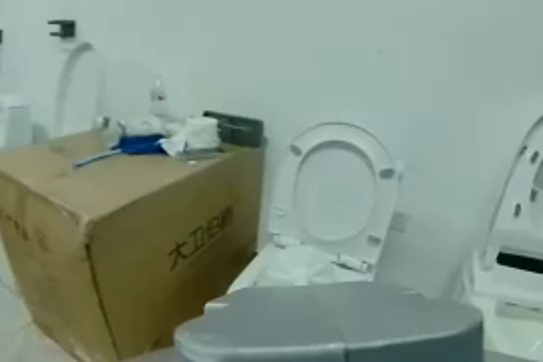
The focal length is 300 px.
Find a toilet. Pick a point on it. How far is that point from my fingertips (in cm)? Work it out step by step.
Where the fingertips would meet: at (338, 319), depth ≈ 11.0 cm
Toilet: at (332, 200), depth ≈ 89.5 cm
Forward = object depth - fingertip depth = 89.5 - 11.0 = 78.5 cm
Right of the fingertips ≈ 3.6 cm
Down from the fingertips ≈ 0.7 cm
Distance = √(forward² + right² + down²) = √(78.5² + 3.6² + 0.7²) = 78.6 cm
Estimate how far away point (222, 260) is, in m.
1.07
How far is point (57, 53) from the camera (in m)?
1.44
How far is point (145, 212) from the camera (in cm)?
64.8
